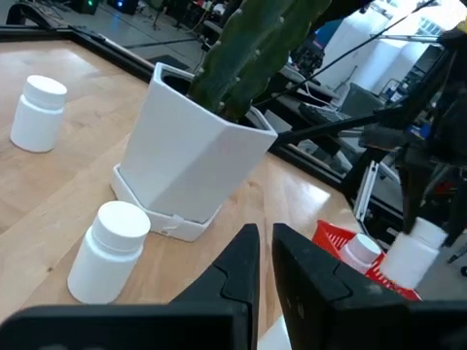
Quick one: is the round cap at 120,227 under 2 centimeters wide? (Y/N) N.
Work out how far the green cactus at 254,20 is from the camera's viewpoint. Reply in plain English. 26.6 centimeters.
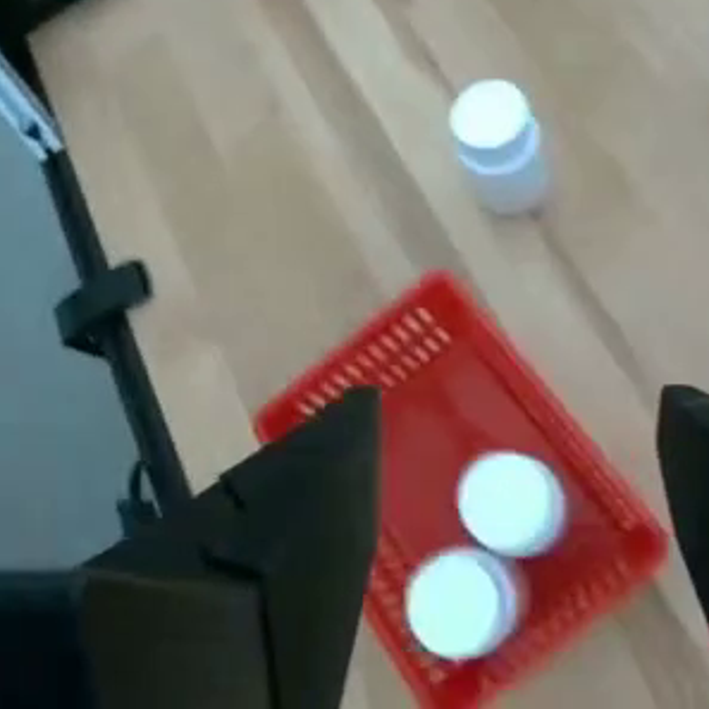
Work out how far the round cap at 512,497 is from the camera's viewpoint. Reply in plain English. 29.2 centimeters.
